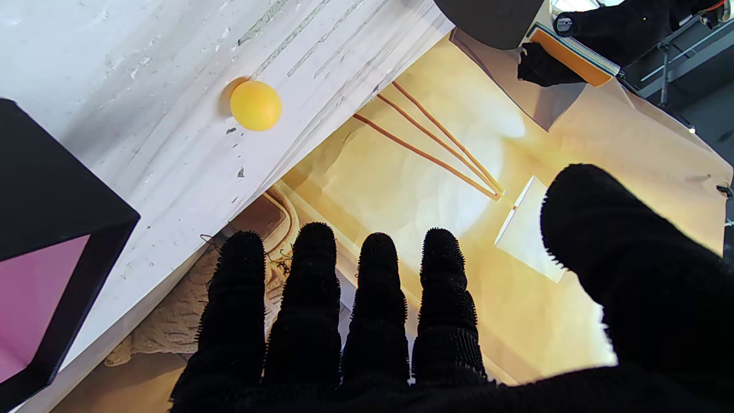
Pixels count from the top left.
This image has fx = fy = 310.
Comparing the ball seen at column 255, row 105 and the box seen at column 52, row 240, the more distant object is the ball.
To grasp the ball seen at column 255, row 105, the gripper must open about 1.6 in.
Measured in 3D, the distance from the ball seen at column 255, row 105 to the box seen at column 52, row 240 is 6.9 in.
